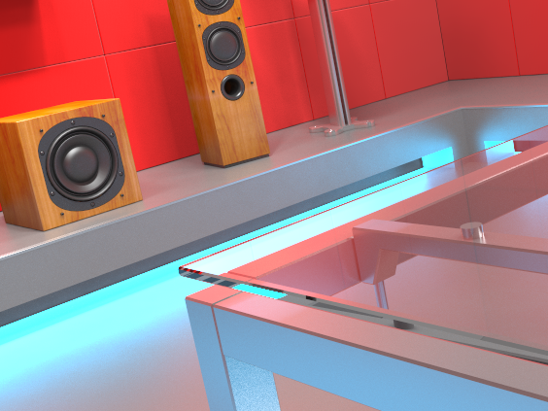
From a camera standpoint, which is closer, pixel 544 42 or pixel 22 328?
pixel 22 328

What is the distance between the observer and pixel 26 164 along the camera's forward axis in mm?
2782

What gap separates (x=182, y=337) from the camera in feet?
7.71

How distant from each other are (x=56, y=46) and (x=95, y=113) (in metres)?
0.68

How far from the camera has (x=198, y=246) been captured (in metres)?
3.19

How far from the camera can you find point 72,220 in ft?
9.45

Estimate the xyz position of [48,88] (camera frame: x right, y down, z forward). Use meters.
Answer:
(-0.88, -0.46, 3.44)

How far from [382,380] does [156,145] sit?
3479 mm

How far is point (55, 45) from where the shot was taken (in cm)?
344

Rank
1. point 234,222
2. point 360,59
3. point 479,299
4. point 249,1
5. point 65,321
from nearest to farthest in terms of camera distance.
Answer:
point 479,299 < point 65,321 < point 234,222 < point 249,1 < point 360,59

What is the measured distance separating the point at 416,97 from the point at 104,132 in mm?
1916

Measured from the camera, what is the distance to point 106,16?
355cm

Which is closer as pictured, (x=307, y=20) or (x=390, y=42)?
(x=307, y=20)

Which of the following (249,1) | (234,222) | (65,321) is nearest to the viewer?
(65,321)

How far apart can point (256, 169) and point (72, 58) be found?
0.91 meters

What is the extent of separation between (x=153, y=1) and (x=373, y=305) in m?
3.53

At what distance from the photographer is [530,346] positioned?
0.25 meters

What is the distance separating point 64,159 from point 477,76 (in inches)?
100

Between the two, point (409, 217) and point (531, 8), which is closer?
point (409, 217)

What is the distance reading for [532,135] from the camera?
54 cm

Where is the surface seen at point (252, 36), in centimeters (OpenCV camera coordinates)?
(-10, -78, 398)

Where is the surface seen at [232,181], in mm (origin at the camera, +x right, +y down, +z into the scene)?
(-142, -85, 3028)

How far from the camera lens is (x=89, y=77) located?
353cm
